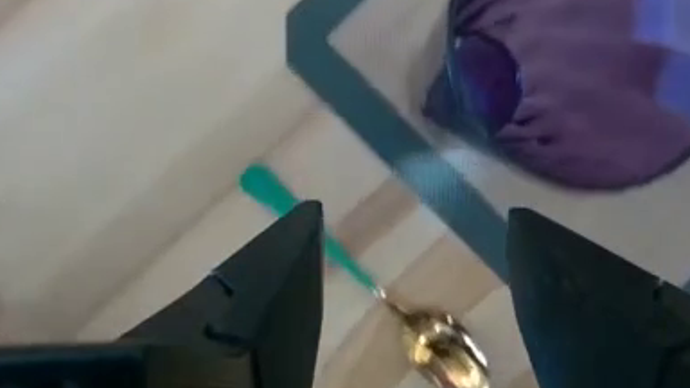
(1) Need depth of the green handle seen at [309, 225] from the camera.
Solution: ~95mm
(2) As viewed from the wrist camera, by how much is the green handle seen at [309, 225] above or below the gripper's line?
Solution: up by 8mm
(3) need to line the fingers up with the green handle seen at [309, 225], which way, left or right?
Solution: left
